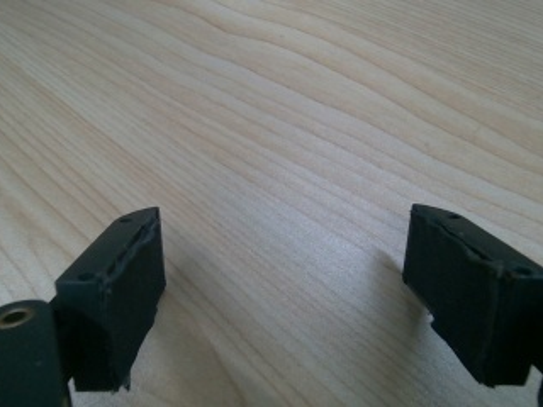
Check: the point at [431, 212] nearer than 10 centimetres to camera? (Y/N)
Y
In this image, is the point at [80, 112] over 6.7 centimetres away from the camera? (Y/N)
Y
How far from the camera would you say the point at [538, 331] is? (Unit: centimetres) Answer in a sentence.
The scene depth at the point at [538, 331] is 6 centimetres.
